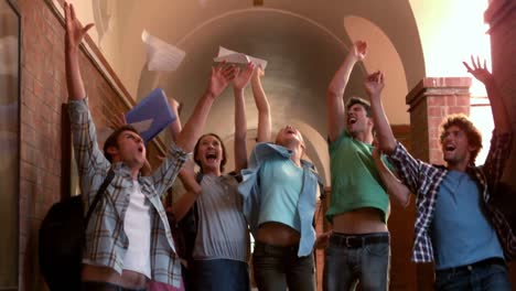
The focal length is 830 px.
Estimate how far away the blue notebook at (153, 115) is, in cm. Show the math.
Opposite edges: (127, 123), (164, 92)
Real size ≈ 28.5 cm
Apparent size = √((164 − 127)² + (123 − 92)²) = 48 px
Depth = focal length × real size ÷ apparent size = 830 × 28.5 ÷ 48 = 492.8 cm
